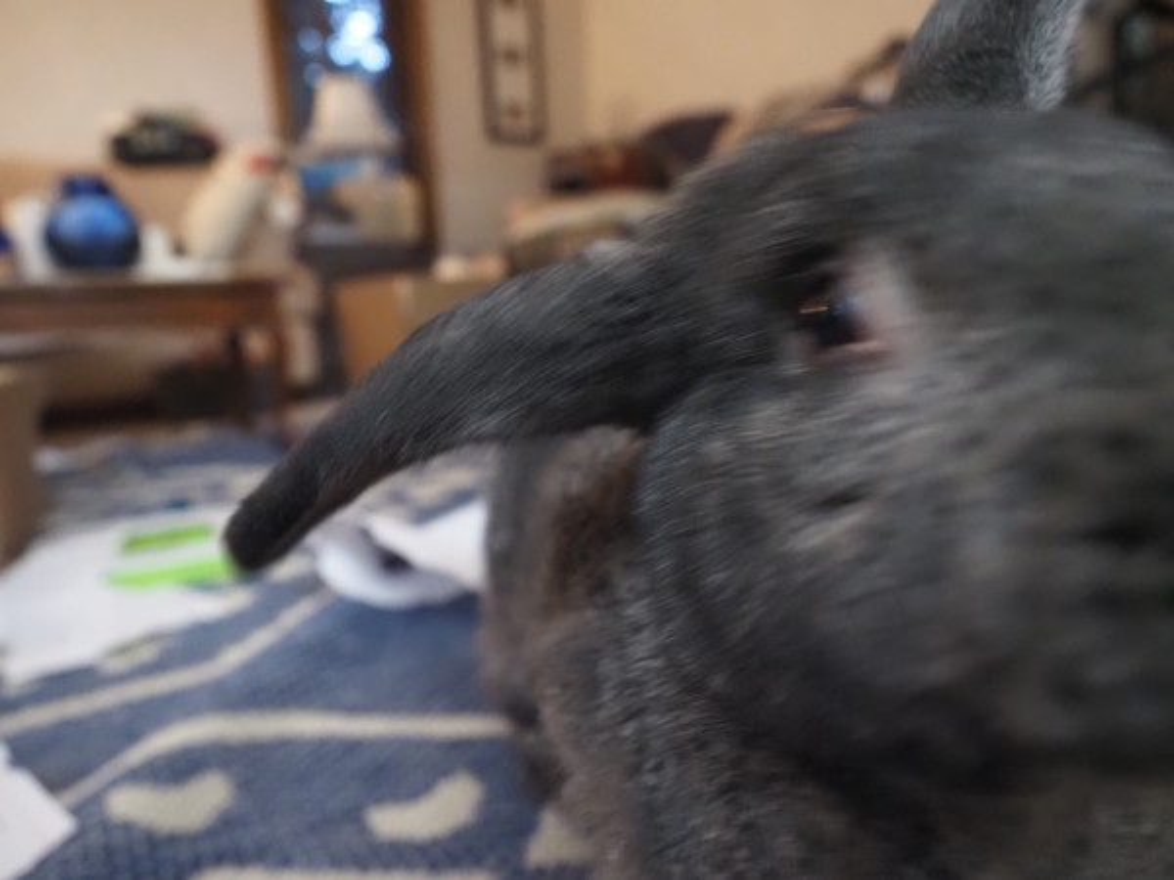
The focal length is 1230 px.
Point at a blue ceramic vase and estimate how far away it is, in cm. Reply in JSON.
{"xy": [90, 227], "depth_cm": 223.7}
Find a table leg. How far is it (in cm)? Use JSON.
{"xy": [280, 382], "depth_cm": 251.6}
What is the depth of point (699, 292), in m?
0.986
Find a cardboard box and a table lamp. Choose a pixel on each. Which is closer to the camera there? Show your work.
Cardboard box: pixel (392, 313), depth ≈ 280.8 cm
Table lamp: pixel (366, 155), depth ≈ 369.8 cm
Comparison: 280.8 < 369.8
Answer: cardboard box
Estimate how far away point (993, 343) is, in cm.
90.4
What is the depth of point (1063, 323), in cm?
89.6
